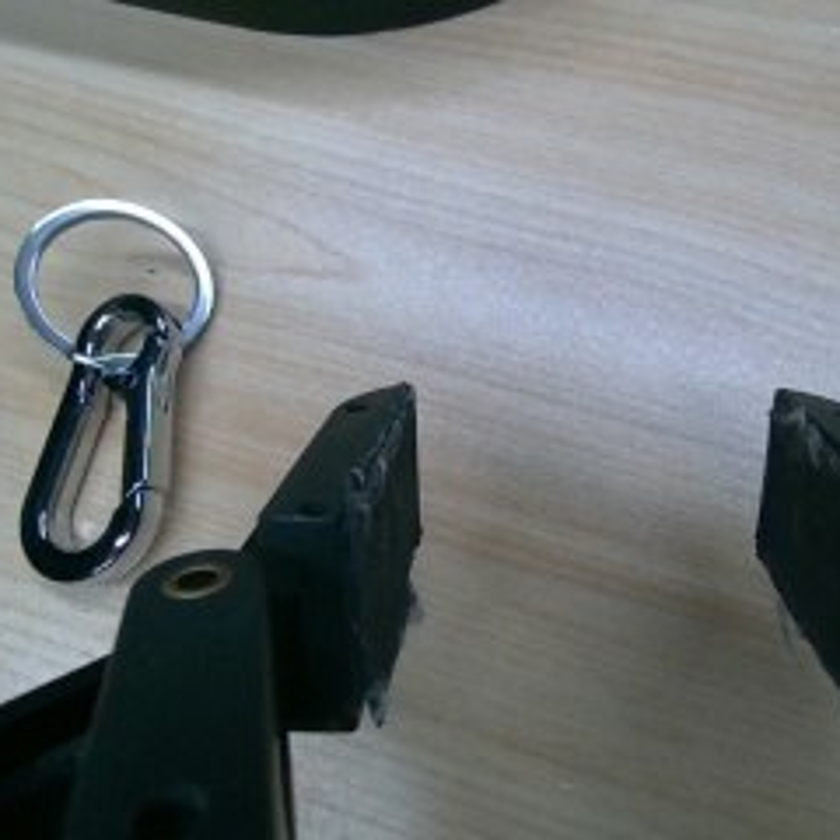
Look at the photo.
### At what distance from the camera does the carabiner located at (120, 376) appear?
about 12.4 cm

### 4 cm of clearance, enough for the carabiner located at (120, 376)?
yes

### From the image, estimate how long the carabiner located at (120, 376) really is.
about 4.6 cm

